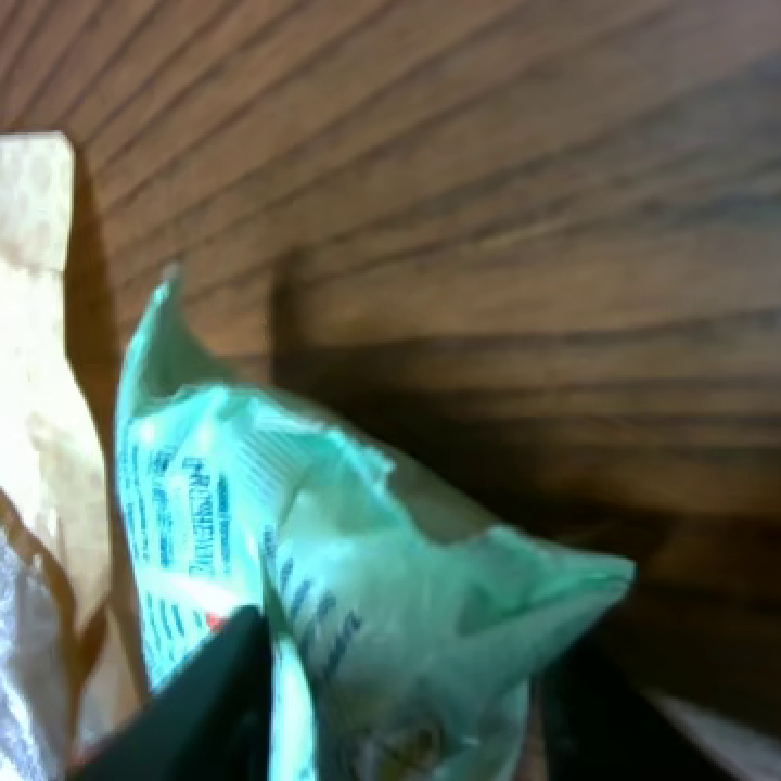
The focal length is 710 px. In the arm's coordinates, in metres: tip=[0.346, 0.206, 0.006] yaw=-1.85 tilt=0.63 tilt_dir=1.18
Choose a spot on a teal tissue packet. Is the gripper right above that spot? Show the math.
Teal tissue packet: pixel (289, 519)
Where the gripper would land: (423, 645)
Error right in the image: about -0.011 m
Error up in the image: about 0.021 m
Image right, in the arm's axes = (cos(yaw), sin(yaw)) = (cos(-1.85), sin(-1.85)) = (-0.276, -0.961)
Image up, in the arm's axes = (-sin(yaw), cos(yaw)) = (0.961, -0.276)
Move = error right * image right + error up * image up = -0.011 * (-0.276, -0.961) + 0.021 * (0.961, -0.276) = (0.023, 0.005) m
New position = tip + move = (0.346, 0.206) + (0.023, 0.005) = (0.369, 0.211) m
Length of the move = sqrt(0.023^2 + 0.005^2) = 0.024 m
Lined up (within 0.02 m)? 0.024 >= 0.02, so no
